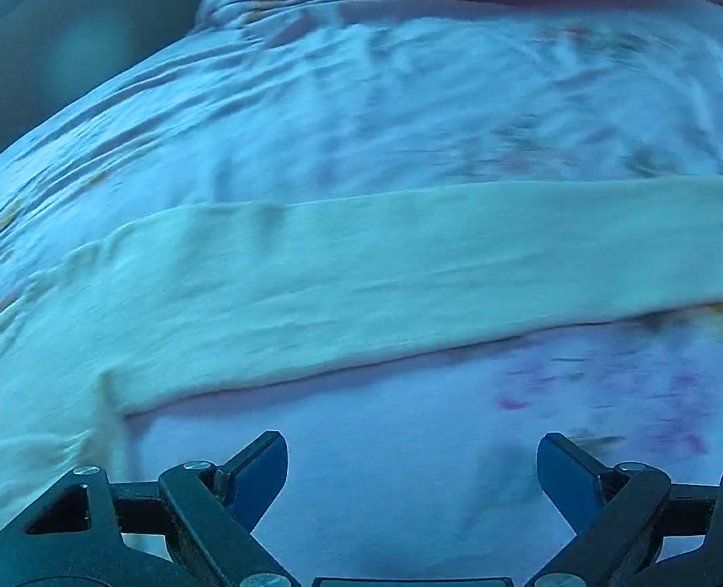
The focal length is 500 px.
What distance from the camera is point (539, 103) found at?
1.071 feet

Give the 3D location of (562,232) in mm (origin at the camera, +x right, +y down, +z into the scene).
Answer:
(97, -31, 231)

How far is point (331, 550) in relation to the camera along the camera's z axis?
0.154 meters

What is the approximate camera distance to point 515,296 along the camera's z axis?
210 mm

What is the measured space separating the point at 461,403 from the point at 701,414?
9.2 centimetres

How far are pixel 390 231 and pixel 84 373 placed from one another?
0.188 m

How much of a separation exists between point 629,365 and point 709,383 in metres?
0.034

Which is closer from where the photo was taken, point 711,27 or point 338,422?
point 338,422

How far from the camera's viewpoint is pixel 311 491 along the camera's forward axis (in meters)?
0.172

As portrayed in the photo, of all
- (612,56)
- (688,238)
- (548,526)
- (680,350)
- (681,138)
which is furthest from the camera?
(612,56)

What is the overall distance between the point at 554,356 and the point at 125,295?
0.249 metres

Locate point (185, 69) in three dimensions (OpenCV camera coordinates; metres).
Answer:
(-0.266, -0.330, 0.659)

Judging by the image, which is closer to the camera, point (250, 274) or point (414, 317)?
point (414, 317)

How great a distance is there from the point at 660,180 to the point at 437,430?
19.3 cm

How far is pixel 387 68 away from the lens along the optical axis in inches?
16.65

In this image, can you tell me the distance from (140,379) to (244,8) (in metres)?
0.744

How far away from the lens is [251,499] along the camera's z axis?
109 mm

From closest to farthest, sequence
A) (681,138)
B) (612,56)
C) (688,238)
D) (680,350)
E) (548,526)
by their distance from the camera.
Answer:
(548,526) < (680,350) < (688,238) < (681,138) < (612,56)

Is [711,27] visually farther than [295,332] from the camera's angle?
Yes

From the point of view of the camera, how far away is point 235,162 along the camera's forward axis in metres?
0.371

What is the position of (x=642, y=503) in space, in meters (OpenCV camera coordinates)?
(0.047, 0.036, 0.070)

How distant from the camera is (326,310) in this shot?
0.235 metres

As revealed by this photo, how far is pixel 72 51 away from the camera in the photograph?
142.9 centimetres
